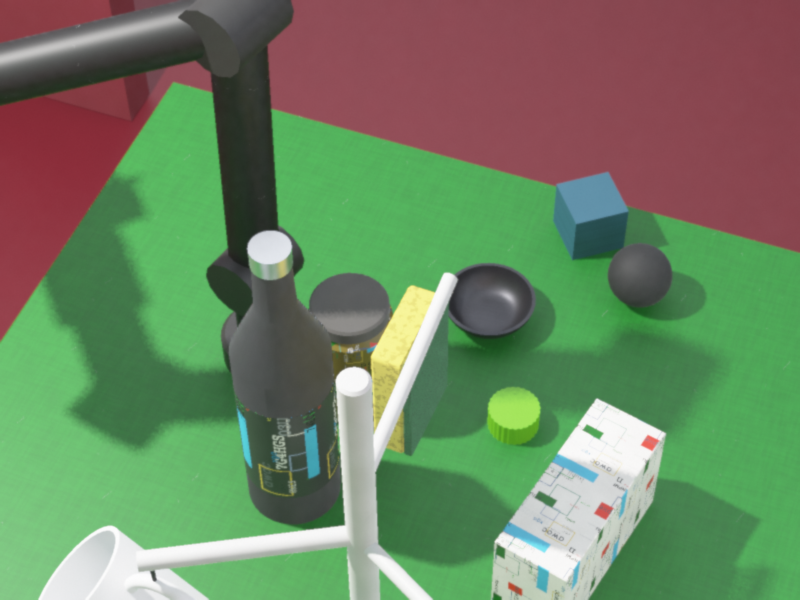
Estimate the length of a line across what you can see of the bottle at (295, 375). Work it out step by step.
Physical size: about 7.4 cm
Edges: (233, 381), (333, 373)
Size in the image = sqrt((333 - 233)^2 + (381 - 373)^2) = 100 px
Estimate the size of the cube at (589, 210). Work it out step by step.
Physical size: about 7.0 cm
Edges: (581, 178), (600, 252)
Size in the image = sqrt((600 - 581)^2 + (252 - 178)^2) = 76 px
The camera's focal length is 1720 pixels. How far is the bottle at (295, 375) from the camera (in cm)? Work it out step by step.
Distance = focal length * physical size / size in the image = 1720 * 7.4 / 100 = 127.3 cm
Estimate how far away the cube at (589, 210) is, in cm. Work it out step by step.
Distance = focal length * physical size / size in the image = 1720 * 7.0 / 76 = 158.4 cm
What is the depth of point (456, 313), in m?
1.512
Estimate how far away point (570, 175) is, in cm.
271.5
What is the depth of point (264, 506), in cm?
138.1
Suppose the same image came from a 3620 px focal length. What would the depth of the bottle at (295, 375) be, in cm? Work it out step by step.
Distance = focal length * physical size / size in the image = 3620 * 7.4 / 100 = 267.9 cm
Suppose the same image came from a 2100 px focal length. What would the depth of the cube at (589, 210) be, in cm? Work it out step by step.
Distance = focal length * physical size / size in the image = 2100 * 7.0 / 76 = 193.4 cm
